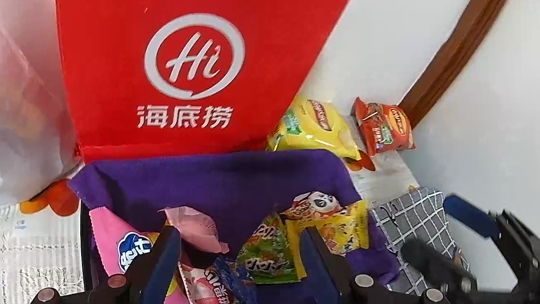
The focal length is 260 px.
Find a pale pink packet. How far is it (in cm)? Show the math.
Pixel: (199, 227)
Opposite edges: (166, 209), (228, 248)
Size in the image = sqrt((228 - 166)^2 + (248 - 209)^2) = 73 px
Real size ≈ 6.7 cm
Distance = focal length * real size / size in the image = 260 * 6.7 / 73 = 23.9 cm
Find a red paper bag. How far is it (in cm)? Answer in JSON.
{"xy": [183, 44], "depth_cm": 18.0}
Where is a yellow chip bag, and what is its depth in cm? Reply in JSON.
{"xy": [311, 127], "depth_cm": 37.3}
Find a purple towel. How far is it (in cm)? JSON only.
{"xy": [212, 181], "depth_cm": 30.1}
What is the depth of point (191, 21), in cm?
16.5
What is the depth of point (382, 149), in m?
0.467
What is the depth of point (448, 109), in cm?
45.7
